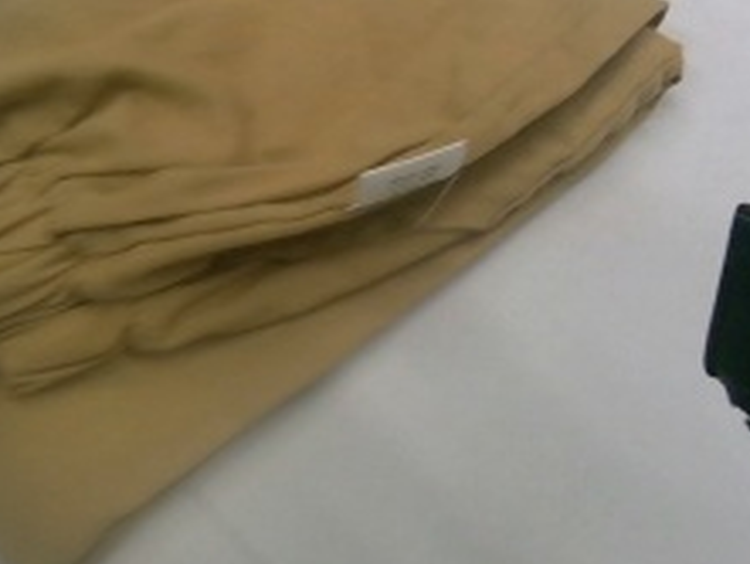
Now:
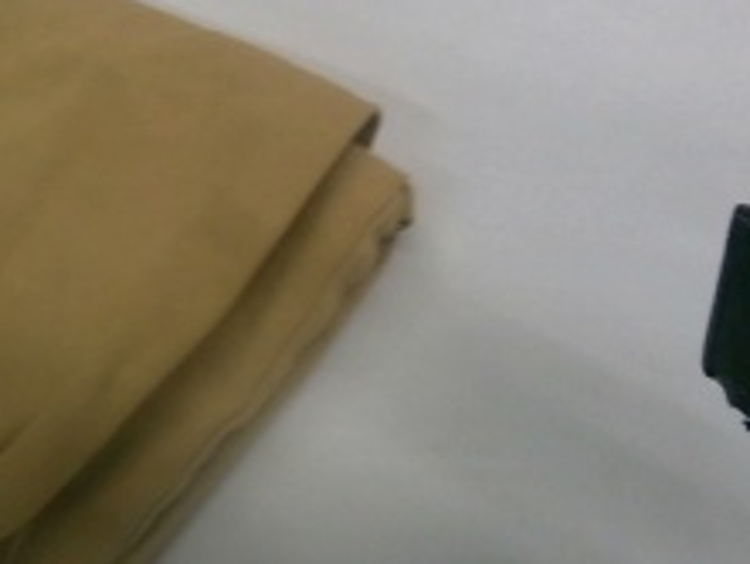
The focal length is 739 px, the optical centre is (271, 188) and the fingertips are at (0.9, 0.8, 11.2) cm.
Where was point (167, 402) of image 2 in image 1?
[530, 138]
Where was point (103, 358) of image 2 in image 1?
[498, 101]
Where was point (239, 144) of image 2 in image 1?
[576, 10]
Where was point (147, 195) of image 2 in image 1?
[513, 31]
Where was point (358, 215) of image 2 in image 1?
[653, 60]
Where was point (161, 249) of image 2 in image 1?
[528, 56]
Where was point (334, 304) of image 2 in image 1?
[632, 111]
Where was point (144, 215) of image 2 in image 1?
[512, 40]
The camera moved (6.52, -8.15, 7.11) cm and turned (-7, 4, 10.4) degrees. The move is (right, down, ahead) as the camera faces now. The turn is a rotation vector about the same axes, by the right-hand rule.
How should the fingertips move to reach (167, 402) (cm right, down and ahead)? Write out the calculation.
Match in image 1: (530, 138)
Lens distortion: small
Corrected for the turn = (530, 138) rotated by (7, -4, -10.4) degrees = (457, 7)
Parallax in y = 7 - 402 = -395 px
Pixels from centre = 7 - 188 = -181 px
Depth = (focal length * move down - pixels from centre * move ahead) / parallax = (739 * (-8.15) - (-181) * 7.11) / (-395) = (-6022.85 - (-1286.91)) / (-395) = -4735.94 / (-395) = 12.0 cm
Right of the camera = (x - centre x) * depth / focal length = (167 - 271) * 12.0 / 739 = -1.7 cm
Down from the camera = (y - centre y) * depth / focal length = (402 - 188) * 12.0 / 739 = 3.5 cm
Offset = (right, down, depth) - fingertips = (-1.7, 3.5, 12.0) - (0.9, 0.8, 11.2) = (-2.6, 2.7, 0.8) cm
If I closed now, would that point be between the fingertips? no
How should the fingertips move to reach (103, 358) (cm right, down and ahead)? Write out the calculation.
Match in image 1: (498, 101)
Lens distortion: small
Corrected for the turn = (498, 101) rotated by (7, -4, -10.4) degrees = (420, -25)
Parallax in y = -25 - 358 = -383 px
Pixels from centre = -25 - 188 = -213 px
Depth = (focal length * move down - pixels from centre * move ahead) / parallax = (739 * (-8.15) - (-213) * 7.11) / (-383) = (-6022.85 - (-1514.43)) / (-383) = -4508.42 / (-383) = 11.8 cm
Right of the camera = (x - centre x) * depth / focal length = (103 - 271) * 11.8 / 739 = -2.7 cm
Down from the camera = (y - centre y) * depth / focal length = (358 - 188) * 11.8 / 739 = 2.7 cm
Offset = (right, down, depth) - fingertips = (-2.7, 2.7, 11.8) - (0.9, 0.8, 11.2) = (-3.6, 1.9, 0.6) cm
If I closed now, would that point be between the fingertips? no
